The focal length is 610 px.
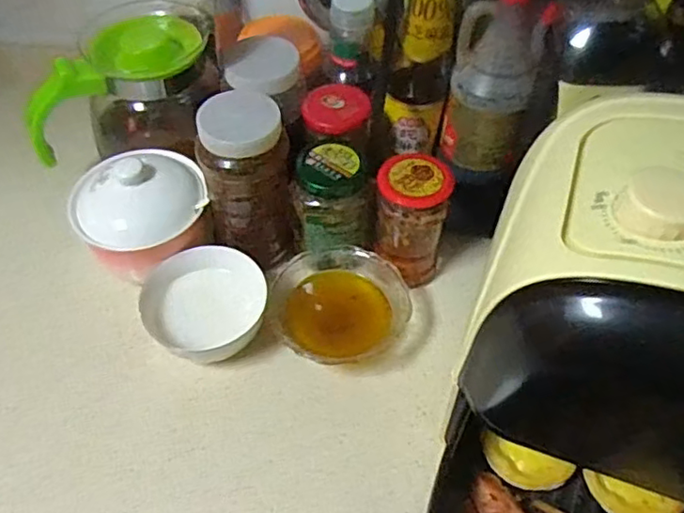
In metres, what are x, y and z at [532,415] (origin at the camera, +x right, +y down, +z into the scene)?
(0.111, 0.094, 0.363)

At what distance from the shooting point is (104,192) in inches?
21.56

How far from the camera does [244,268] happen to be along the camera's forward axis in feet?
1.795

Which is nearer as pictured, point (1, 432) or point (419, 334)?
point (1, 432)

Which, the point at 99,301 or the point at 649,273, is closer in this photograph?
the point at 649,273

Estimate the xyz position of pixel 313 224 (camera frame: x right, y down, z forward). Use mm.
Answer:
(-27, -30, 558)

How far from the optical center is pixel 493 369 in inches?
14.03

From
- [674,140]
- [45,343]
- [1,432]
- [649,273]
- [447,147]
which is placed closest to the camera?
[649,273]

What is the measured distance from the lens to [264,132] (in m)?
0.505

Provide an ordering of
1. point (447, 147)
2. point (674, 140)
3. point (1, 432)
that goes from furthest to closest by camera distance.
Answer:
1. point (447, 147)
2. point (1, 432)
3. point (674, 140)

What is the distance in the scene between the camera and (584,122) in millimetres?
363

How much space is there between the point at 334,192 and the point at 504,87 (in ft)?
0.615

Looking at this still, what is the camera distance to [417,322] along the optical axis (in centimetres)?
58.6

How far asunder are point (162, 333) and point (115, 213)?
0.119 meters

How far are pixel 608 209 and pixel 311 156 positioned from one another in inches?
11.28

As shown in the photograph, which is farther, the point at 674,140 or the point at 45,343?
the point at 45,343

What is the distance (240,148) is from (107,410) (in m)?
0.248

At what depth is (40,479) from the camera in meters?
0.467

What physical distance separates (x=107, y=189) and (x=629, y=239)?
1.436ft

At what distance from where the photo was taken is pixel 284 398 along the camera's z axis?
20.50 inches

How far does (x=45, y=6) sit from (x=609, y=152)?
0.689 m

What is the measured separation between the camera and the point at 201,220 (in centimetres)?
56.9

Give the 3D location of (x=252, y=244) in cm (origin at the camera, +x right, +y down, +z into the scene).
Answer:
(-8.6, -1.1, 57.3)
